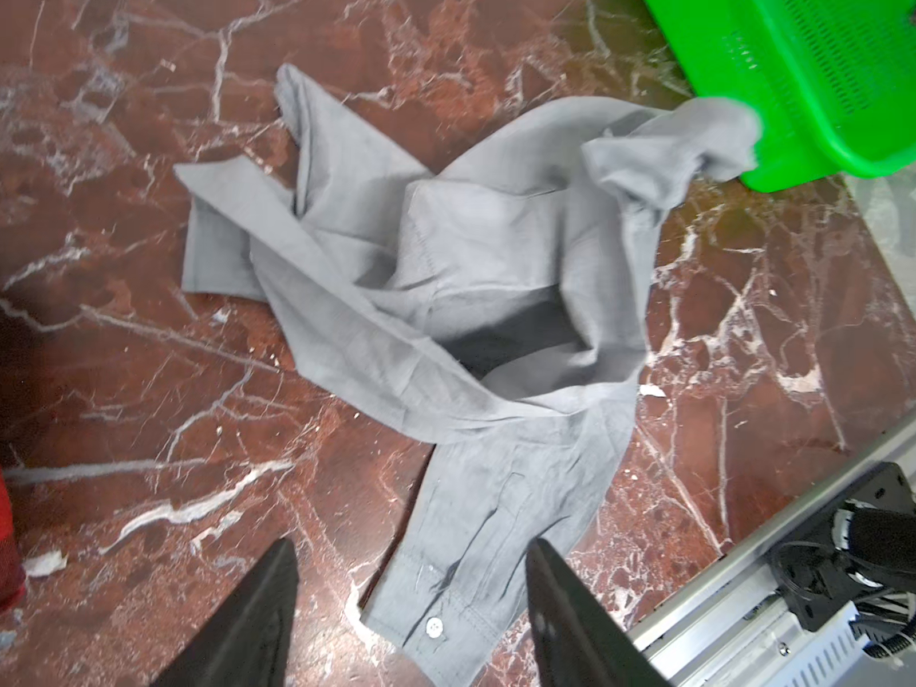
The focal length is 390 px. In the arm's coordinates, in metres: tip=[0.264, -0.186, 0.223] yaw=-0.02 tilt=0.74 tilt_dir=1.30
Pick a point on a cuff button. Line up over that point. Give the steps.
Cuff button: at (433, 625)
Where the gripper would land: (347, 485)
Offset right in the picture ≈ 0.066 m
Offset up in the picture ≈ -0.093 m
Picture right, in the arm's axes = (cos(yaw), sin(yaw)) = (cos(-0.02), sin(-0.02)) = (1.000, -0.020)
Picture up, in the arm's axes = (-sin(yaw), cos(yaw)) = (0.020, 1.000)
Move = offset right × picture right + offset up × picture up = 0.066 × (1.000, -0.020) + (-0.093) × (0.020, 1.000) = (0.064, -0.094) m
Target = tip + move = (0.264, -0.186) + (0.064, -0.094) = (0.328, -0.280) m
Length of the move = √(0.064² + (-0.094)²) = 0.114 m
Lined up before the move (within 0.02 m)? 0.114 ≥ 0.02, so no
